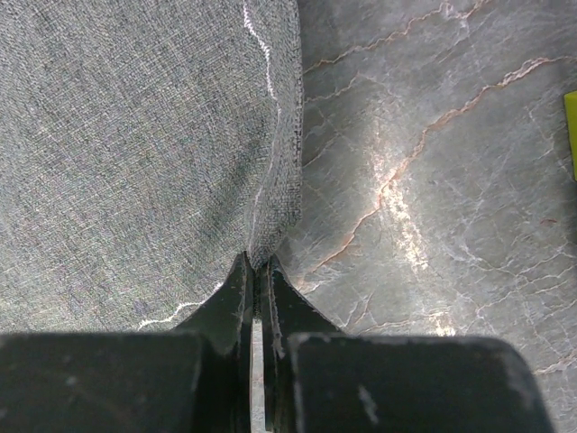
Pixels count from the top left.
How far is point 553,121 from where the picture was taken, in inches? It's roughly 5.5 in from the lens.
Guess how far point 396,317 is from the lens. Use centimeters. 17.4 cm from the camera.
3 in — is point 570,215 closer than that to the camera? nope
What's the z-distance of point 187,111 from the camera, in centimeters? Approximately 14.7 cm.
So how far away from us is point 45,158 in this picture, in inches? The depth is 6.3 in.
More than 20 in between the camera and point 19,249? nope
